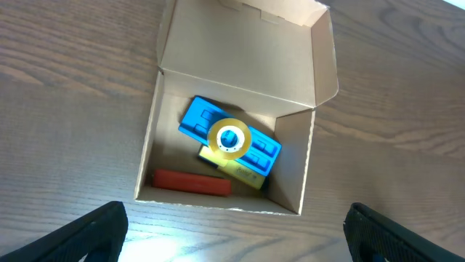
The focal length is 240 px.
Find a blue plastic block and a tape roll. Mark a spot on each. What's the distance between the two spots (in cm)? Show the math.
Blue plastic block: pixel (204, 113), depth ≈ 32.6 cm
Tape roll: pixel (229, 135), depth ≈ 31.0 cm
Difference across the image ≈ 4.6 cm
Depth difference = 32.6 - 31.0 = 1.6 cm
Distance = √(difference across the image² + depth difference²) = √(4.6² + 1.6²) = 4.9 cm
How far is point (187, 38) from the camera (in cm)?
26.3
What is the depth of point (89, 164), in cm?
30.6
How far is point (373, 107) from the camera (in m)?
0.452
